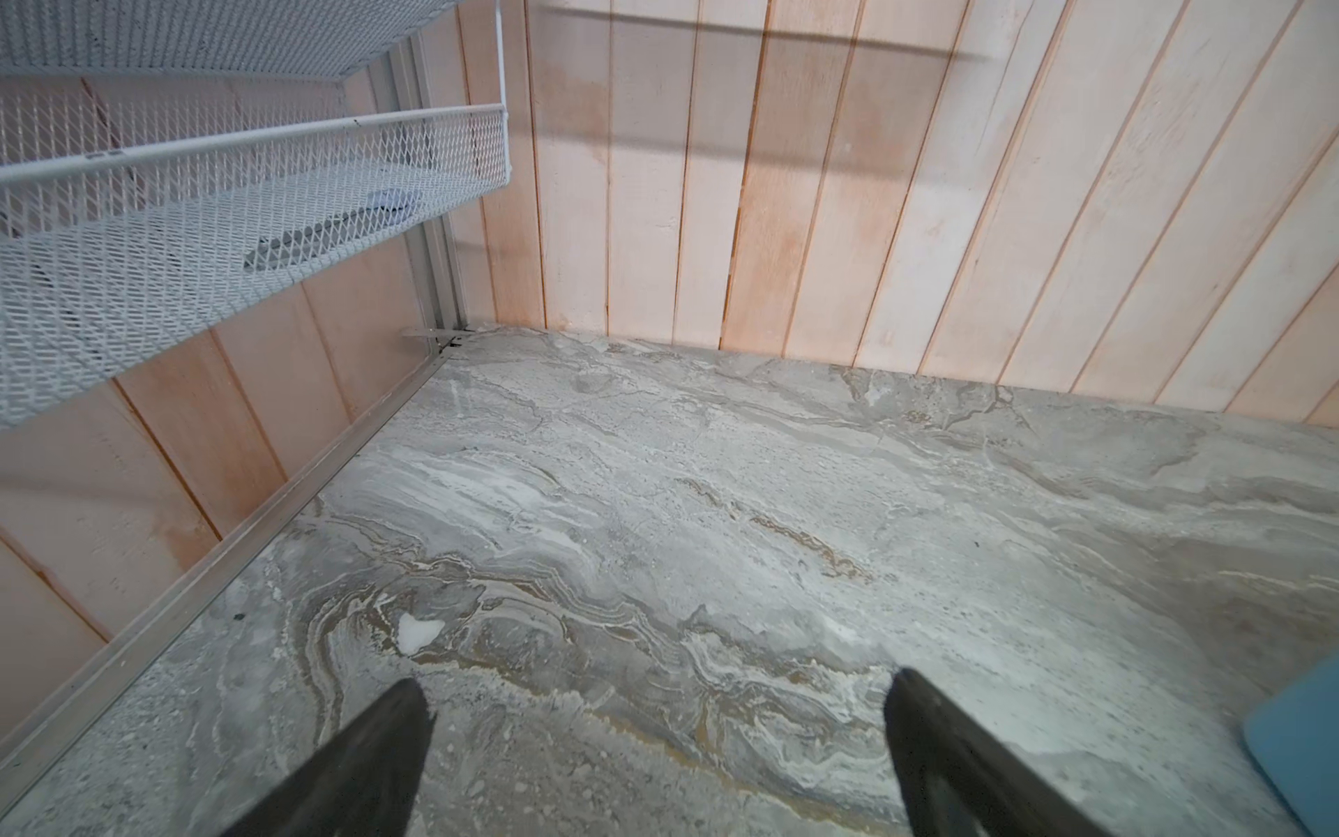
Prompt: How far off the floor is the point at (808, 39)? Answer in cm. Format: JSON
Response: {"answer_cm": 22.4}

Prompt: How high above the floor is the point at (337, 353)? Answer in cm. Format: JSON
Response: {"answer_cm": 1.6}

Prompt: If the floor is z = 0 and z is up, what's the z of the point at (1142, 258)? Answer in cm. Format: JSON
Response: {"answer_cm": 10.2}

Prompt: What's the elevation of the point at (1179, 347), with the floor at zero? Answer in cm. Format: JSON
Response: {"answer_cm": 3.5}

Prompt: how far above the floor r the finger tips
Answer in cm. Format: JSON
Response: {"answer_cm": 10.9}

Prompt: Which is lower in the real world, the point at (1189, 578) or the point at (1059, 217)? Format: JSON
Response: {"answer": "point at (1189, 578)"}

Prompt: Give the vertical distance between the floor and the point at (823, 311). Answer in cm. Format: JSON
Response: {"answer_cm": 3.0}

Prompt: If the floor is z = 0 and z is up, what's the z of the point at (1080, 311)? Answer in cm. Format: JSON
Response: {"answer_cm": 5.6}

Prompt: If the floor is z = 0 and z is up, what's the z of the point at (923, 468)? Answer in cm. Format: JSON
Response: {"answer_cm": 0.0}

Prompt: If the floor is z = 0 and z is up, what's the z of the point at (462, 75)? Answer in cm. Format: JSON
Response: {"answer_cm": 18.6}

